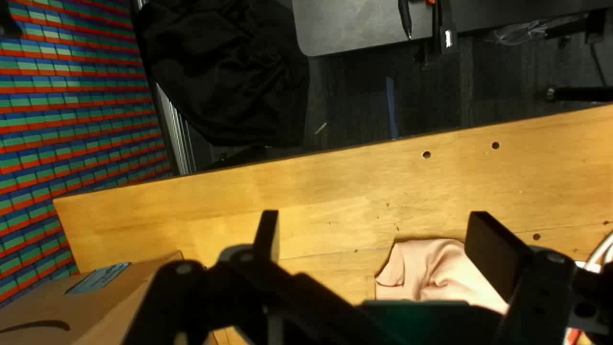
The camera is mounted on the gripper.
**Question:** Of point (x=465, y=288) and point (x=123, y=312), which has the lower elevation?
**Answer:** Point (x=465, y=288).

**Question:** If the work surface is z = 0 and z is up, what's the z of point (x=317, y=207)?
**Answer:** 0.0 cm.

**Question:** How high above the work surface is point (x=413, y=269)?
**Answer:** 2.2 cm.

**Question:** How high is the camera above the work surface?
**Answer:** 45.4 cm.

